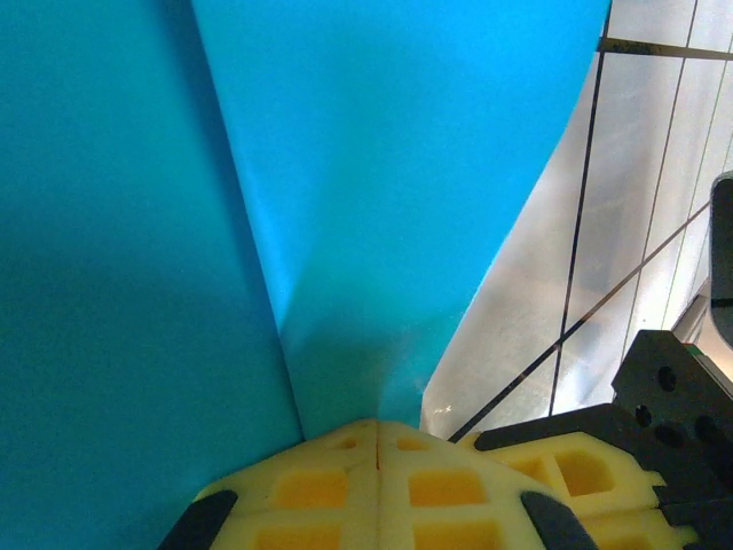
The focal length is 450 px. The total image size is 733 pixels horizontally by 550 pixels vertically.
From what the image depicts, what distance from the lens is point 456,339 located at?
0.370 ft

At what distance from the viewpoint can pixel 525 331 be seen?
0.471 ft

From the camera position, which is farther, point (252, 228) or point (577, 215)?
point (577, 215)

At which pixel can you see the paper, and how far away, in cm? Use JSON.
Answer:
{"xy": [378, 172], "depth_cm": 7.7}

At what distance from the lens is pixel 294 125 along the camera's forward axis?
64mm

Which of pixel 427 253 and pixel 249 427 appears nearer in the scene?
pixel 249 427

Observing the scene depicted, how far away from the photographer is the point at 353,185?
7.4 centimetres

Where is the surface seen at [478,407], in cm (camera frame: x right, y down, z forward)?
(3.3, 3.8, 13.2)

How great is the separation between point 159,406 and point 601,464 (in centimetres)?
9.3

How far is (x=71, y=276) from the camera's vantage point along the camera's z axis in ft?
0.160

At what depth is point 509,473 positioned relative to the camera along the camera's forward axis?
6.9 centimetres

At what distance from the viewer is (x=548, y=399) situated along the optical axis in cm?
17.7

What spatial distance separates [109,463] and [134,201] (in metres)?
0.034

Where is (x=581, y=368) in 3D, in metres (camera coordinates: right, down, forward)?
(0.097, 0.041, 0.202)

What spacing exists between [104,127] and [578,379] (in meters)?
0.209

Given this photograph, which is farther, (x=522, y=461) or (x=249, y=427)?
(x=522, y=461)

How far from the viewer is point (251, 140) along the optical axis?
2.38 inches

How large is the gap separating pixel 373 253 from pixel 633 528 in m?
0.075
